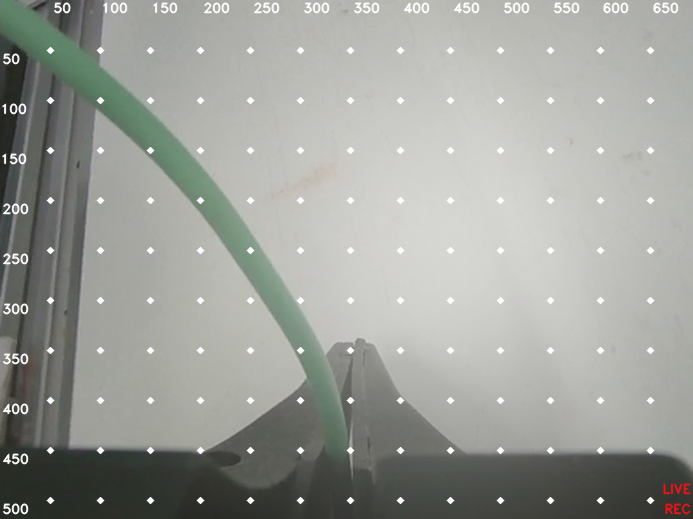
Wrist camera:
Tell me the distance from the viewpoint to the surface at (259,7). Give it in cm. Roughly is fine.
Maybe 28 centimetres.
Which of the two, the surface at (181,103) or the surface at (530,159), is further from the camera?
That's the surface at (181,103).
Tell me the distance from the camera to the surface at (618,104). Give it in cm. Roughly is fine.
It's about 18 centimetres away.
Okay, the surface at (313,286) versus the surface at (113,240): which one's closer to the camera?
The surface at (313,286) is in front.
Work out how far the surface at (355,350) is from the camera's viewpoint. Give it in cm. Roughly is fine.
14 centimetres.
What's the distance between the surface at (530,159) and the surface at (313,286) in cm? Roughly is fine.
About 8 centimetres, straight-line.
